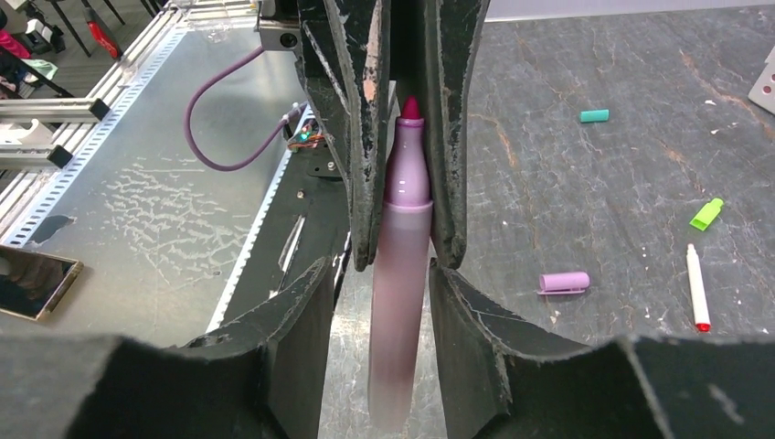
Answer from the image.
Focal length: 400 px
In the camera's view, which direction should the gripper travel to get farther from the green cap located at column 708, row 212, right or left? -> left
If someone looks at a mirrored copy of this photo, which side, right or left, should they search for the green cap located at column 708, row 212? -> left
